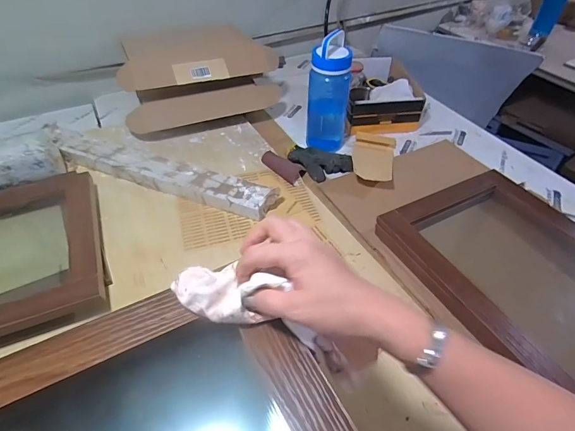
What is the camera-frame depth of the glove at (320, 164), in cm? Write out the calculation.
Edges: (287, 157), (353, 170)
Actual size across the line of sight ≈ 17.1 cm
Size in the image = sqrt((353 - 287)^2 + (170 - 157)^2) = 67 px
Focal length ≈ 360 px
Depth = focal length * actual size / size in the image = 360 * 17.1 / 67 = 91.9 cm
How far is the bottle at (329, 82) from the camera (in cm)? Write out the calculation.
Edges: (337, 29), (324, 151)
Actual size across the line of sight ≈ 30.6 cm
Size in the image = sqrt((337 - 324)^2 + (151 - 29)^2) = 123 px
Depth = focal length * actual size / size in the image = 360 * 30.6 / 123 = 89.6 cm
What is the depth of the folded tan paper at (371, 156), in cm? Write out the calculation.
Edges: (373, 134), (373, 181)
Actual size across the line of sight ≈ 12.2 cm
Size in the image = 181 - 134 = 47 px
Depth = focal length * actual size / size in the image = 360 * 12.2 / 47 = 93.4 cm
